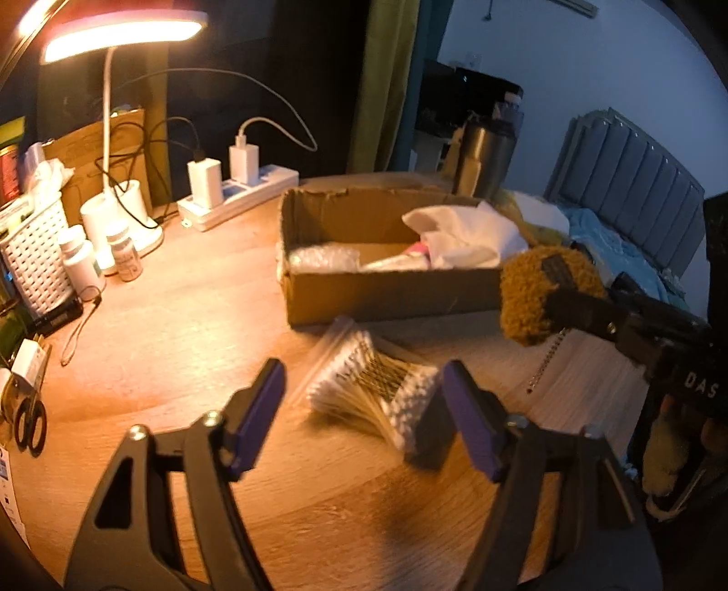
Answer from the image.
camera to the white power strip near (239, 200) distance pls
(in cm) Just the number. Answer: 33.4
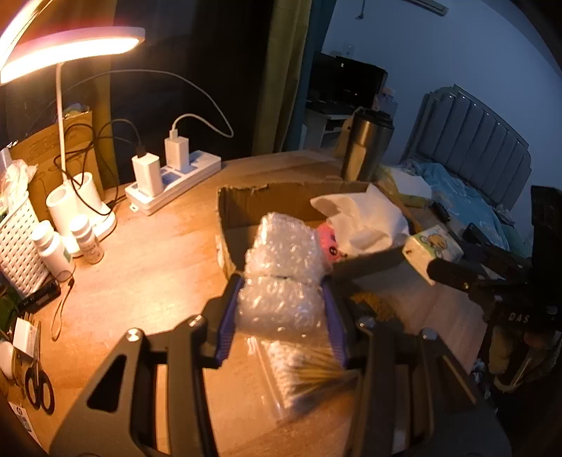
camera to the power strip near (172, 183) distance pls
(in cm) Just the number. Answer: 31.6
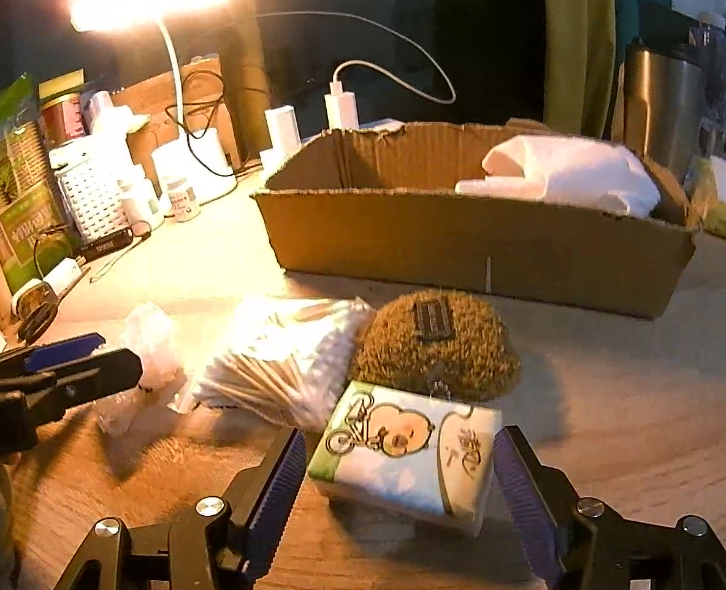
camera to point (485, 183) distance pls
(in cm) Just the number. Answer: 19.2
